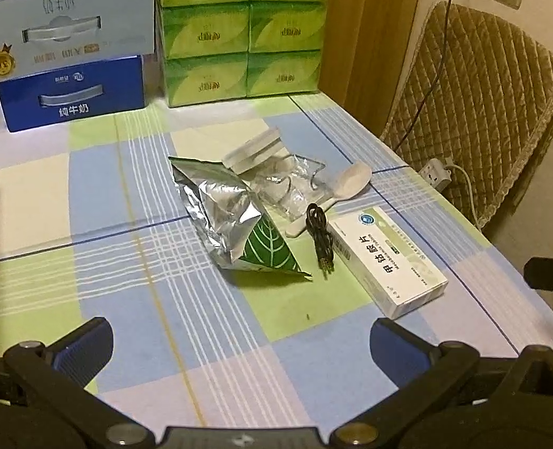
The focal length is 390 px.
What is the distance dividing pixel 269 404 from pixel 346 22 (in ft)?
2.912

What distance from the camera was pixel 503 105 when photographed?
0.748 metres

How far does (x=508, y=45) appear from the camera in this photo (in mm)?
697

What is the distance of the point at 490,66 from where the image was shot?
2.470 ft

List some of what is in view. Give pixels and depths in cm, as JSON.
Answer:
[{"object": "quilted chair", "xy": [488, 99], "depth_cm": 77.8}, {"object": "table", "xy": [34, 216], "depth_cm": 38.3}]

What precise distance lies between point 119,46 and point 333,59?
23.41 inches

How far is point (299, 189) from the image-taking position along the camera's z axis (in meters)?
0.461

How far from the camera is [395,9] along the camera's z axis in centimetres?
90.9

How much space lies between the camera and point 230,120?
22.63 inches

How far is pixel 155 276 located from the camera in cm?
35.3

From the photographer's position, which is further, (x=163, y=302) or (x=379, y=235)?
(x=379, y=235)

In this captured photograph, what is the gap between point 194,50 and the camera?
536 mm

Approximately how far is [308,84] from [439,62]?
1.468ft

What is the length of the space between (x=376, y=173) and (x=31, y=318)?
44.8 cm

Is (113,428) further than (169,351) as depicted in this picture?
No

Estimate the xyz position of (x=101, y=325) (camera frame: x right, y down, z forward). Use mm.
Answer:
(-57, 33, 116)

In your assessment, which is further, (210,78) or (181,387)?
(210,78)

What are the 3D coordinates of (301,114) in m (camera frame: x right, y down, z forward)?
(0.041, -0.176, 0.613)
